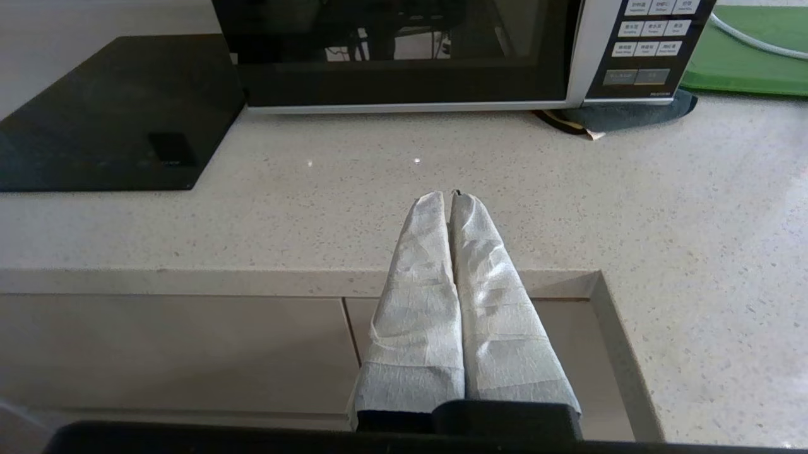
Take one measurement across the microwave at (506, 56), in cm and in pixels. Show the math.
True span ≈ 48.9 cm
Endpoints: (231, 56), (690, 56)
Span in pixels = 690 − 231 = 459 px
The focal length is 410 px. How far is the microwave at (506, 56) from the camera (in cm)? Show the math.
Depth = focal length × true span / span in pixels = 410 × 48.9 / 459 = 43.7 cm
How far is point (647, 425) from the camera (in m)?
0.258
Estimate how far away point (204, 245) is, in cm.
36.8
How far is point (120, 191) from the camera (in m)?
0.424
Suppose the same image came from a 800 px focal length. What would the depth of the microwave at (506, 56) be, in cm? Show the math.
Depth = focal length × true span / span in pixels = 800 × 48.9 / 459 = 85.2 cm
